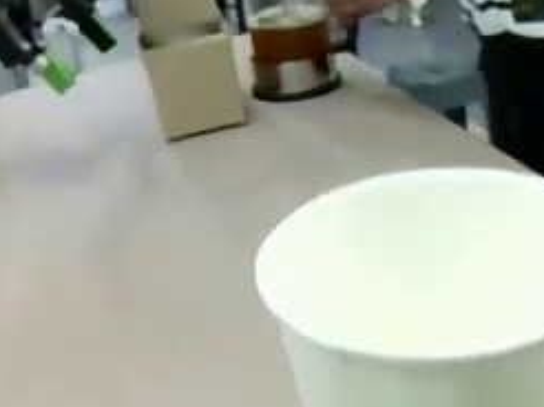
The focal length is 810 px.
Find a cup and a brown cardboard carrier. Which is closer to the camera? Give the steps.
Cup: at (447, 405), depth: about 16.2 cm
Brown cardboard carrier: at (191, 54), depth: about 73.4 cm
Comparison: 16.2 < 73.4
Answer: cup
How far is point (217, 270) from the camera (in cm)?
53.4
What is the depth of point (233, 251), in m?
0.556
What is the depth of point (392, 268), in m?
0.227
